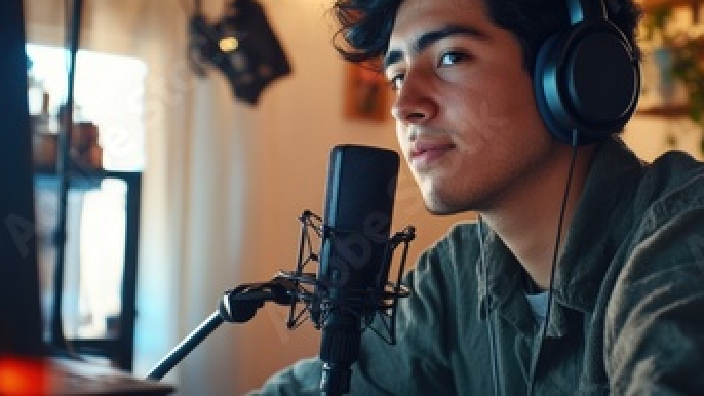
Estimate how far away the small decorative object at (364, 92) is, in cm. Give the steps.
Edge pixels: (367, 63), (367, 120)
True size ≈ 16.9 cm
Size in the image = 120 - 63 = 57 px
Focal length ≈ 1080 px
Depth = focal length × true size / size in the image = 1080 × 16.9 / 57 = 320.2 cm
